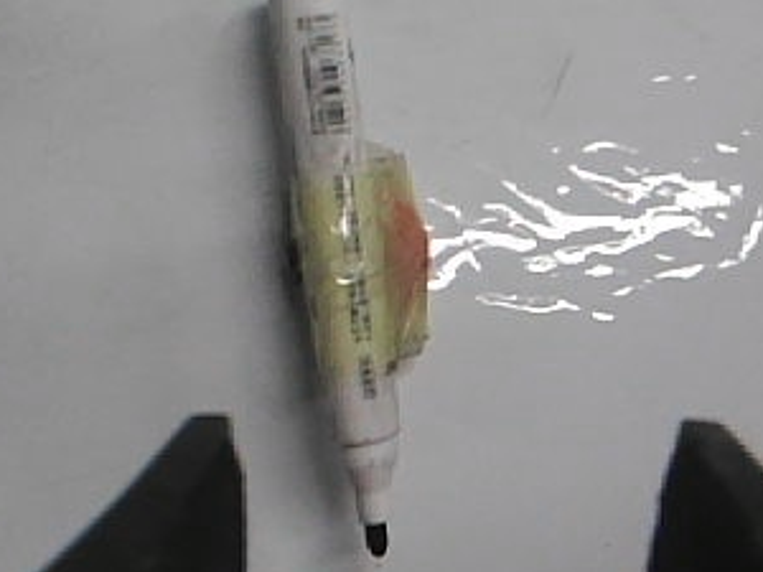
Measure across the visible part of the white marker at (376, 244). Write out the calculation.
Actual size ≈ 2.9 cm
Edges: (297, 257), (425, 236)
Apparent size = √((425 − 297)² + (257 − 236)²) = 130 px
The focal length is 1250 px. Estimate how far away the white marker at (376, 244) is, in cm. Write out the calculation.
Depth = focal length × actual size ÷ apparent size = 1250 × 2.9 ÷ 130 = 27.9 cm
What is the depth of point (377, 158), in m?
0.27
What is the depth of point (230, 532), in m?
0.10
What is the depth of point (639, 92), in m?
0.29
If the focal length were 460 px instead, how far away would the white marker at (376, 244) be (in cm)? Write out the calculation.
Depth = focal length × actual size ÷ apparent size = 460 × 2.9 ÷ 130 = 10.3 cm
